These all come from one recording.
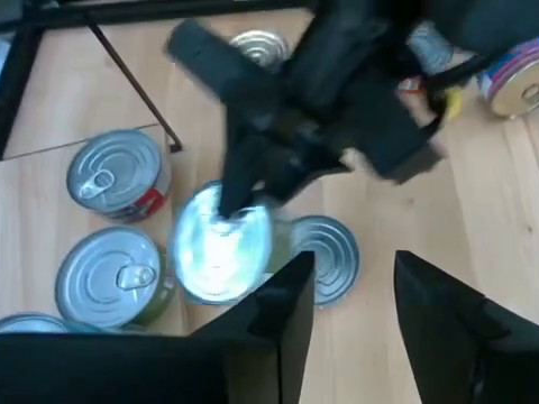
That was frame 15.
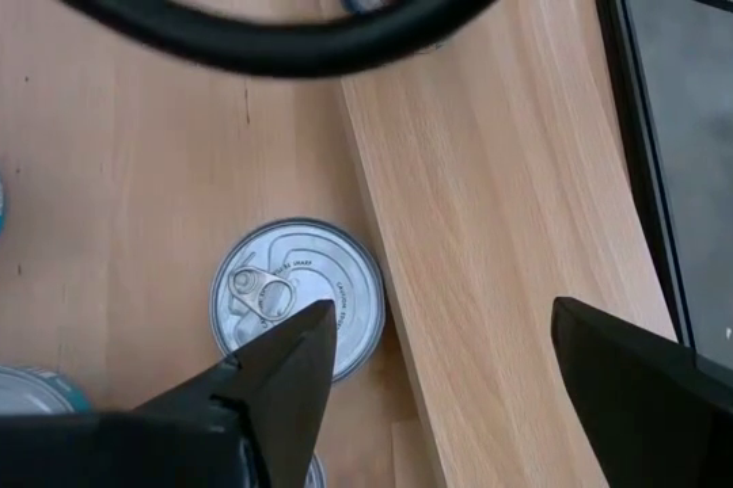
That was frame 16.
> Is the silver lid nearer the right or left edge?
left
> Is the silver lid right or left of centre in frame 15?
left
